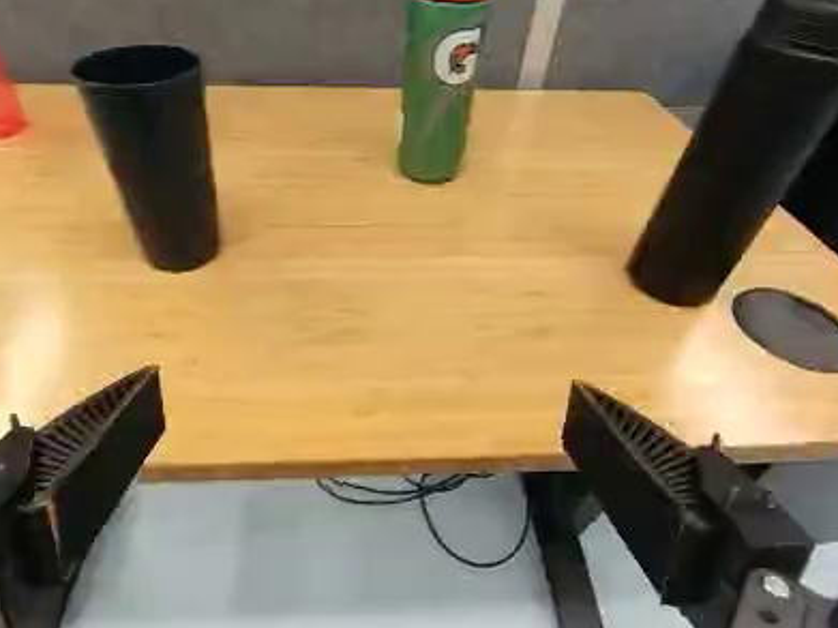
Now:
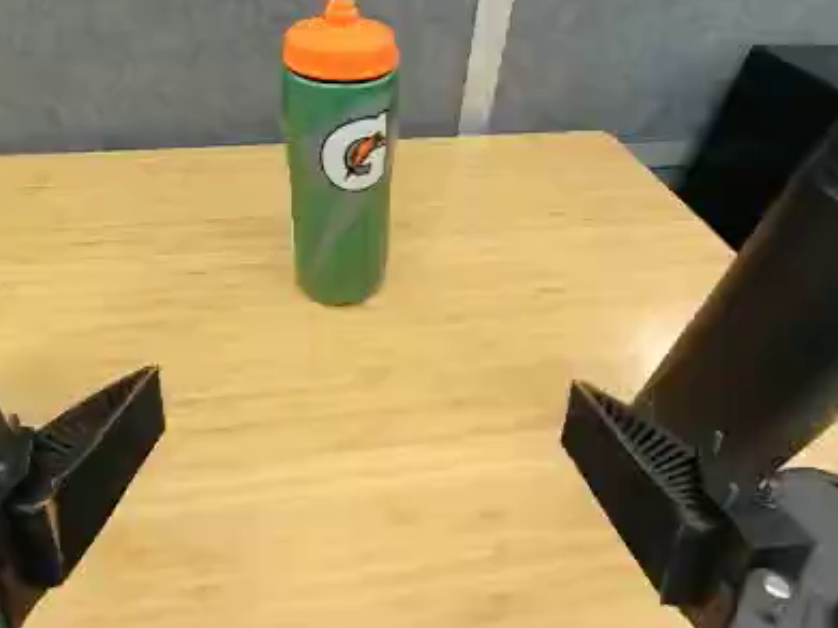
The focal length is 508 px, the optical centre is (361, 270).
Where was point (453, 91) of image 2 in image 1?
[515, 54]
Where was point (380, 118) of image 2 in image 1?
[476, 31]
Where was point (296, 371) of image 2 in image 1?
[398, 216]
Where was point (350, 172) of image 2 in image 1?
[452, 69]
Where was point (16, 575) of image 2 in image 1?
on the gripper
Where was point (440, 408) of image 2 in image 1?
[501, 241]
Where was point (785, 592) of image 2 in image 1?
on the gripper
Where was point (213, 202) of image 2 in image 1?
[326, 121]
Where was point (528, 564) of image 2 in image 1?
[561, 318]
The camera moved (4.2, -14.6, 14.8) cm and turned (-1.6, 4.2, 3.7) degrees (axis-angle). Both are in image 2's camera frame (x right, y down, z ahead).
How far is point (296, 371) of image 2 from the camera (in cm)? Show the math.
Match in image 1: (398, 216)
Lens distortion: small
Without the rotation = (398, 216) rotated by (1.6, -4.2, -3.7) degrees = (357, 201)
Disparity in y = 201 - 371 = -170 px
Pixels from centre = 201 - 270 = -69 px
Depth = (focal length * move down - pixels from centre * move ahead) / disparity = (508 * (-14.6) - (-69) * 14.8) / (-170) = (-7416.8 - (-1021.2)) / (-170) = -6395.6 / (-170) = 37.6 cm
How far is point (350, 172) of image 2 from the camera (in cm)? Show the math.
Match in image 1: (452, 69)
Lens distortion: small
Without the rotation = (452, 69) rotated by (1.6, -4.2, -3.7) degrees = (401, 50)
Disparity in y = 50 - 172 = -122 px
Pixels from centre = 50 - 270 = -220 px
Depth = (focal length * move down - pixels from centre * move ahead) / disparity = (508 * (-14.6) - (-220) * 14.8) / (-122) = (-7416.8 - (-3256)) / (-122) = -4160.8 / (-122) = 34.1 cm
